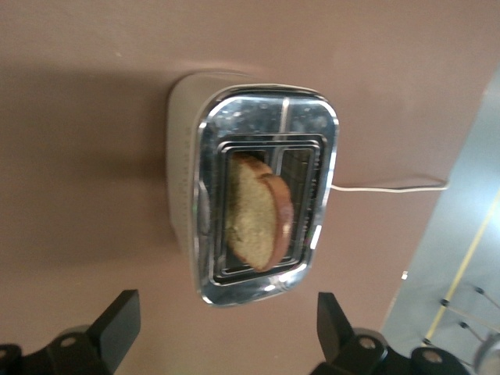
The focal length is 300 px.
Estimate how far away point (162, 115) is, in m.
0.414
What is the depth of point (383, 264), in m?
0.757
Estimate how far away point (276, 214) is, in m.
0.263
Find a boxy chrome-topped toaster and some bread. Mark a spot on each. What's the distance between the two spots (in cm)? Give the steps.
Boxy chrome-topped toaster: at (223, 113), depth ≈ 26.1 cm
Bread: at (259, 214), depth ≈ 28.2 cm
Gap across the image ≈ 9.4 cm
Depth gap = 28.2 - 26.1 = 2.1 cm
Total distance = √(gap across the image² + depth gap²) = √(9.4² + 2.1²) = 9.6 cm
